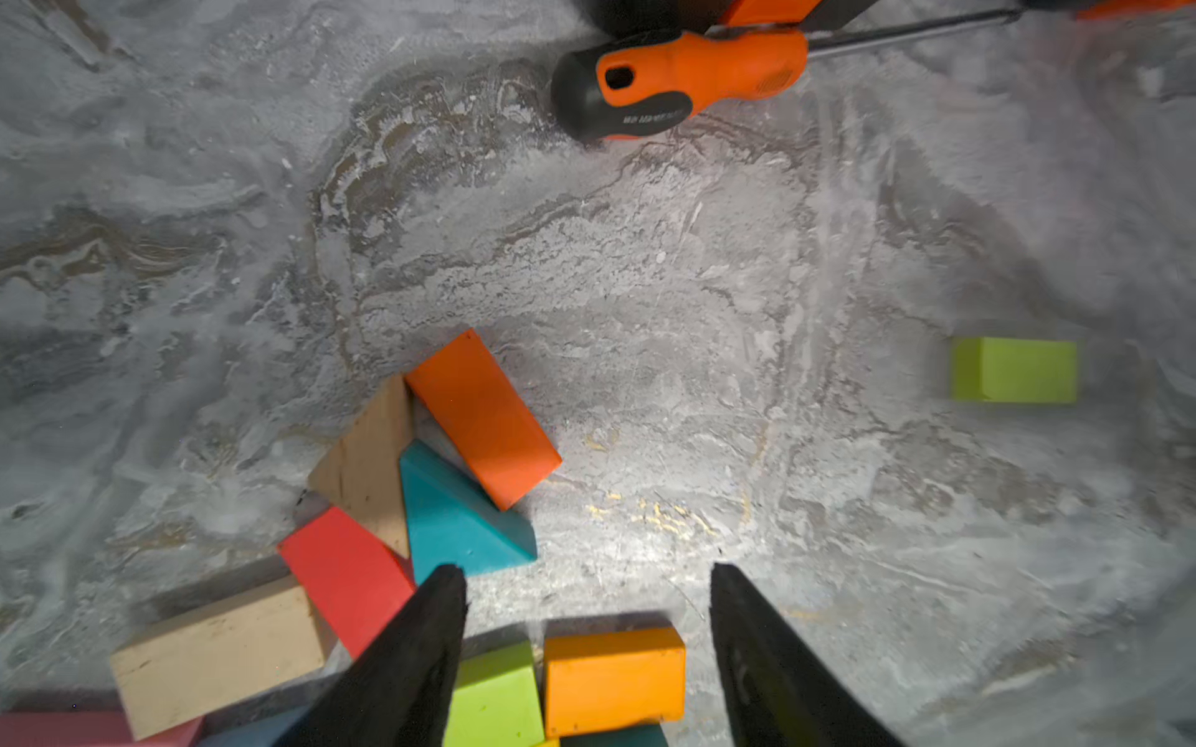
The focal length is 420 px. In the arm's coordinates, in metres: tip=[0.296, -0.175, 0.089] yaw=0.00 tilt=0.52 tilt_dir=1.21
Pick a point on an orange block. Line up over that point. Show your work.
Orange block: at (612, 675)
Spot straight below the gripper: (551, 484)
Gap right in the image ≈ 0.024 m
Gap up in the image ≈ -0.071 m
Image right, in the arm's axes = (cos(yaw), sin(yaw)) = (cos(0.00), sin(0.00)) = (1.000, 0.000)
Image up, in the arm's axes = (-sin(yaw), cos(yaw)) = (0.000, 1.000)
Move = gap right * image right + gap up * image up = 0.024 * (1.000, 0.000) + (-0.071) * (0.000, 1.000) = (0.024, -0.071) m
Target = tip + move = (0.296, -0.175) + (0.024, -0.071) = (0.320, -0.246) m
Length of the move = sqrt(0.024^2 + (-0.071)^2) = 0.075 m
Lined up before the move (within 0.02 m)? 0.075 >= 0.02, so no
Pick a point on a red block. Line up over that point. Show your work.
Red block: at (355, 579)
Spot straight below the gripper: (551, 484)
Gap right in the image ≈ -0.072 m
Gap up in the image ≈ -0.024 m
Image right, in the arm's axes = (cos(yaw), sin(yaw)) = (cos(0.00), sin(0.00)) = (1.000, 0.000)
Image up, in the arm's axes = (-sin(yaw), cos(yaw)) = (0.000, 1.000)
Move = gap right * image right + gap up * image up = -0.072 * (1.000, 0.000) + (-0.024) * (0.000, 1.000) = (-0.072, -0.024) m
Target = tip + move = (0.296, -0.175) + (-0.072, -0.024) = (0.224, -0.199) m
Length of the move = sqrt((-0.072)^2 + (-0.024)^2) = 0.076 m
Lined up before the move (within 0.02 m)? 0.076 >= 0.02, so no
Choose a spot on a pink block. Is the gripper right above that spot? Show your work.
Pink block: at (97, 724)
Spot straight below the gripper: (551, 484)
Gap right in the image ≈ -0.158 m
Gap up in the image ≈ -0.069 m
Image right, in the arm's axes = (cos(yaw), sin(yaw)) = (cos(0.00), sin(0.00)) = (1.000, 0.000)
Image up, in the arm's axes = (-sin(yaw), cos(yaw)) = (0.000, 1.000)
Move = gap right * image right + gap up * image up = -0.158 * (1.000, 0.000) + (-0.069) * (0.000, 1.000) = (-0.158, -0.069) m
Target = tip + move = (0.296, -0.175) + (-0.158, -0.069) = (0.138, -0.244) m
Length of the move = sqrt((-0.158)^2 + (-0.069)^2) = 0.172 m
Lined up (within 0.02 m)? 0.172 >= 0.02, so no
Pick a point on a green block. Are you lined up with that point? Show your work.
Green block: at (1003, 369)
Spot straight below the gripper: (551, 484)
Gap right in the image ≈ 0.216 m
Gap up in the image ≈ 0.043 m
Image right, in the arm's axes = (cos(yaw), sin(yaw)) = (cos(0.00), sin(0.00)) = (1.000, 0.000)
Image up, in the arm's axes = (-sin(yaw), cos(yaw)) = (0.000, 1.000)
Move = gap right * image right + gap up * image up = 0.216 * (1.000, 0.000) + 0.043 * (0.000, 1.000) = (0.216, 0.043) m
Target = tip + move = (0.296, -0.175) + (0.216, 0.043) = (0.512, -0.132) m
Length of the move = sqrt(0.216^2 + 0.043^2) = 0.220 m
Lined up (within 0.02 m)? 0.220 >= 0.02, so no
